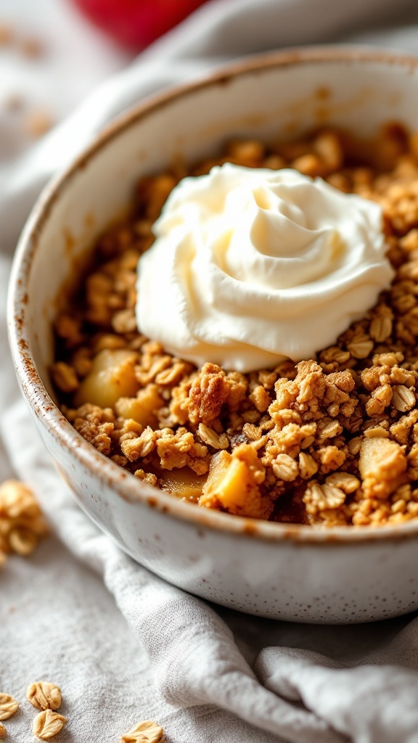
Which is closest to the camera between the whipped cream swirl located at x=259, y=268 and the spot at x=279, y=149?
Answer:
The whipped cream swirl located at x=259, y=268.
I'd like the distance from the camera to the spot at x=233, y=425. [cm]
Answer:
33.9 cm.
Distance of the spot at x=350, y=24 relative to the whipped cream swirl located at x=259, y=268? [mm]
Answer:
161 mm.
